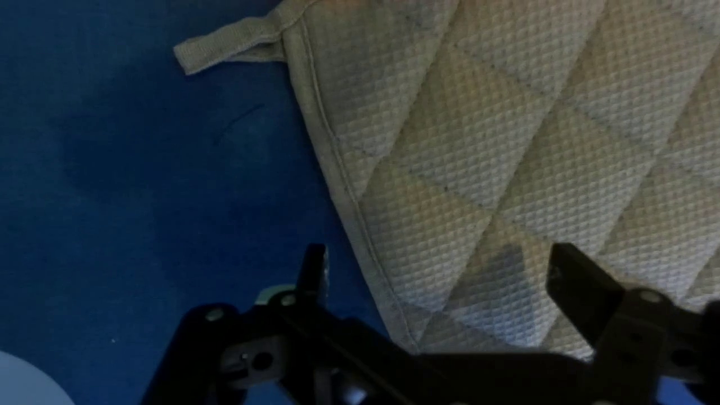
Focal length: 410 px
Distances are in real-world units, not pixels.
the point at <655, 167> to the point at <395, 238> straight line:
11.9 centimetres
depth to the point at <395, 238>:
18.4 centimetres
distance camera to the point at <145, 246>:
18.4 centimetres
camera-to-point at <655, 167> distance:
18.3 centimetres
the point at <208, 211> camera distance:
18.5 centimetres
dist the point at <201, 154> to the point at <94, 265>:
6.9 centimetres
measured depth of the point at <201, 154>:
17.9 centimetres
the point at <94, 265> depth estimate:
18.3 centimetres
